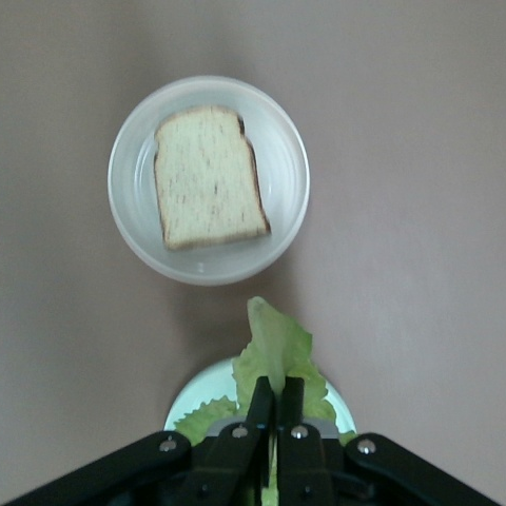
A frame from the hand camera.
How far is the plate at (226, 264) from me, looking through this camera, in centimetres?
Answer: It's roughly 41.1 centimetres from the lens.
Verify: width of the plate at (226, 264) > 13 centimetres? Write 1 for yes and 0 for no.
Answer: 1
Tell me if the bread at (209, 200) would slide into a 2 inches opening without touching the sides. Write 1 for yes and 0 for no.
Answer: 0
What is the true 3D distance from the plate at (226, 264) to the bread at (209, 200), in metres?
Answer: roughly 0.065 metres
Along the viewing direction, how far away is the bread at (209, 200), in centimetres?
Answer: Roughly 40.6 centimetres from the viewpoint.
